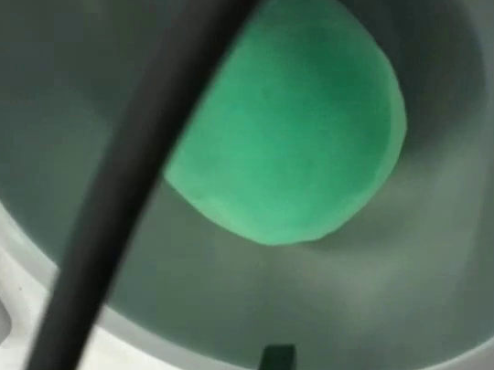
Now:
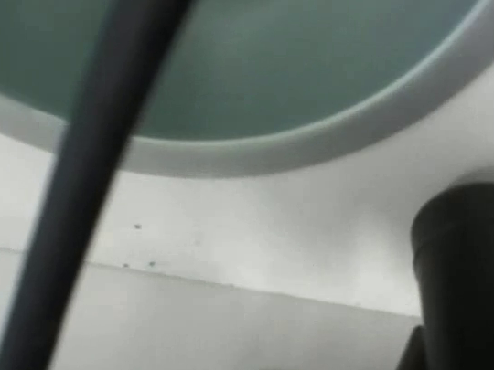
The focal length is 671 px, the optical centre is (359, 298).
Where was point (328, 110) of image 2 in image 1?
[432, 361]
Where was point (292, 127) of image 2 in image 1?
out of view
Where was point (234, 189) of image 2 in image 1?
out of view
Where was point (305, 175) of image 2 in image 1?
out of view
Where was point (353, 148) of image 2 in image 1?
out of view
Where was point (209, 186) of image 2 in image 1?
out of view
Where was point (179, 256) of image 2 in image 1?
out of view
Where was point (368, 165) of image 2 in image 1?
out of view
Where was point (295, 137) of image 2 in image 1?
out of view
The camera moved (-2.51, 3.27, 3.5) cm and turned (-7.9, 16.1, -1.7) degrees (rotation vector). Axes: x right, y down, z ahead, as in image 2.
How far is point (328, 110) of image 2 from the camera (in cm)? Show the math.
In image 1: (432, 361)
Lens distortion: small
Corrected for the turn = (432, 361) rotated by (7.9, -16.1, 1.7) degrees = (241, 267)
Shift in y = 267 − 110 = 157 px
Pixels from centre = 267 − 298 = -31 px
Depth = (focal length × move down − pixels from centre × move ahead) / shift = (671 × 3.27 − (-31) × 3.5) / 157 = (2194.17 − (-108.5)) / 157 = 2302.67 / 157 = 14.7 cm
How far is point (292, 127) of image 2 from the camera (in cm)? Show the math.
In image 1: out of view, so can't triangulate
Depth by eye ≈ 14.8 cm
